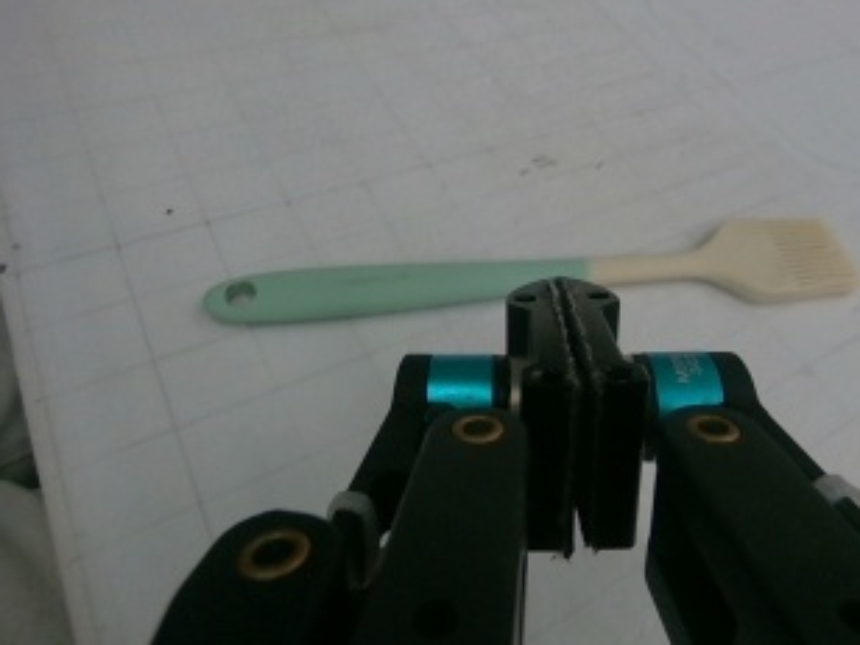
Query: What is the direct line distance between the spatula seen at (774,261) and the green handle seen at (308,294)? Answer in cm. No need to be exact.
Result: 15cm.
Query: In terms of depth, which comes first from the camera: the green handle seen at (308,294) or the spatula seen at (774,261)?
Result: The green handle.
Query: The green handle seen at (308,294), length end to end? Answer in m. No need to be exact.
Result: 0.11m.
